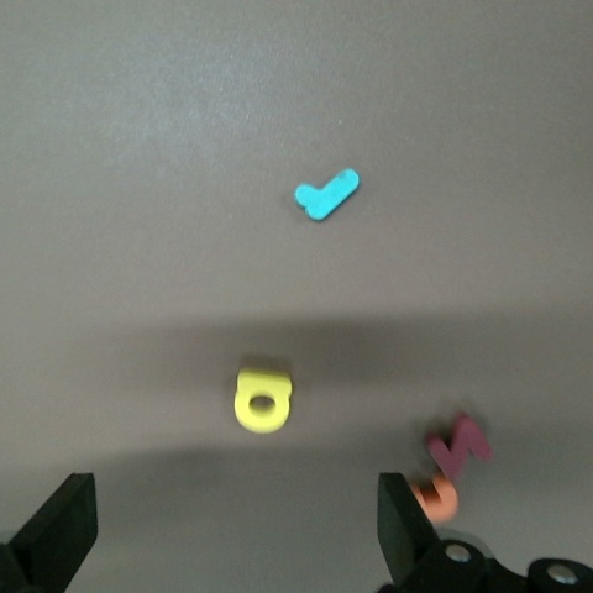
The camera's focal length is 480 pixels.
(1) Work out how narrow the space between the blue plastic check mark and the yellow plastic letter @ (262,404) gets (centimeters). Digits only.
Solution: 6.8
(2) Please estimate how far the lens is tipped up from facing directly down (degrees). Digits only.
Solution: 10
